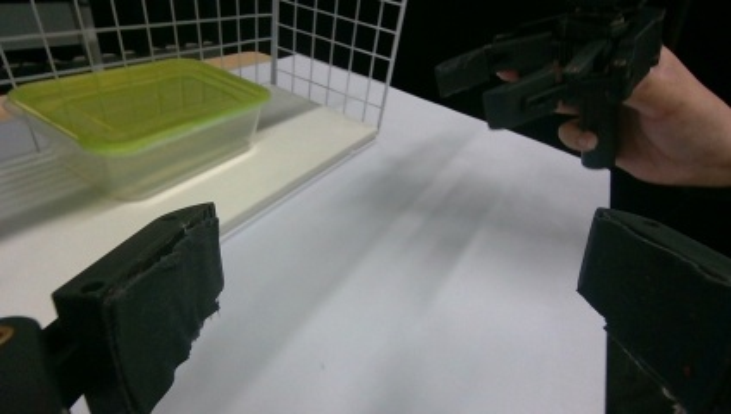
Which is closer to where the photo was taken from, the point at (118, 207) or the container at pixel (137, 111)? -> point at (118, 207)
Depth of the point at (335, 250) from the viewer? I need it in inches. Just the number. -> 10.8
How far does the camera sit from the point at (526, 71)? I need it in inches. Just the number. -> 11.1
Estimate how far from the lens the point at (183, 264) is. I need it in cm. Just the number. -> 7.3
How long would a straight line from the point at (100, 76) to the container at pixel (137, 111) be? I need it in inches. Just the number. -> 1.4
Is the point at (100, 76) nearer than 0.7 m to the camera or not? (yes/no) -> Yes.
